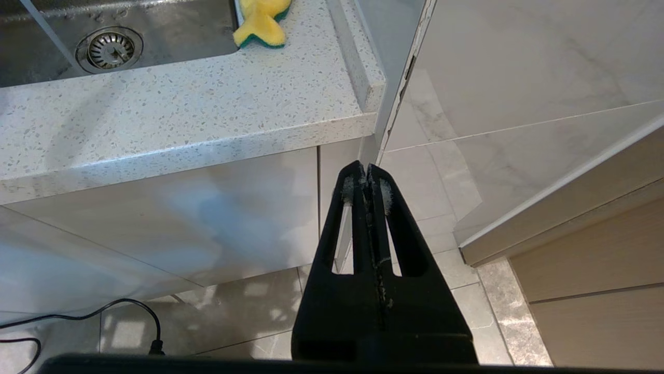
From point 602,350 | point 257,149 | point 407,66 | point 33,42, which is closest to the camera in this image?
point 407,66

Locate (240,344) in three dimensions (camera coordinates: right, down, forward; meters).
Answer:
(-0.279, 0.469, 1.011)

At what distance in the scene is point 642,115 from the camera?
1.396 ft

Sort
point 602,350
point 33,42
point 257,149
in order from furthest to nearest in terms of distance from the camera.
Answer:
point 602,350 > point 33,42 > point 257,149

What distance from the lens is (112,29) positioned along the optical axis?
0.628 meters

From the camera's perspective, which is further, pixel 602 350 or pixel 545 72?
pixel 602 350

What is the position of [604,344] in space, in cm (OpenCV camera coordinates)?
(70.7, 40.0, 85.8)

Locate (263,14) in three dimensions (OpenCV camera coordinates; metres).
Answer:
(-0.070, -0.177, 0.335)

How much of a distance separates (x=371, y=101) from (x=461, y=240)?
84.3 centimetres

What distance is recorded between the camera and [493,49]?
250mm

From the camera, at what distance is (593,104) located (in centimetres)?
37.1

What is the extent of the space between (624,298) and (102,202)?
3.438 ft

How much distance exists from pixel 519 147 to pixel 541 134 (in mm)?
31

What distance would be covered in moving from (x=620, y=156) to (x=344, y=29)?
51.5cm

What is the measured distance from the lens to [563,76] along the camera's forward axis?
0.999 feet

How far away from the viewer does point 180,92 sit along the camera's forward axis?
0.319m

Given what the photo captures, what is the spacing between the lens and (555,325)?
1.002 m

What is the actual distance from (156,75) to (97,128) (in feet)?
0.244

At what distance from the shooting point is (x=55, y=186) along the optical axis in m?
0.299

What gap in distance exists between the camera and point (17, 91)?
311 mm

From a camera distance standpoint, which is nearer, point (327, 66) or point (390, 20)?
point (390, 20)

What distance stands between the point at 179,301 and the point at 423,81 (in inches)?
41.18
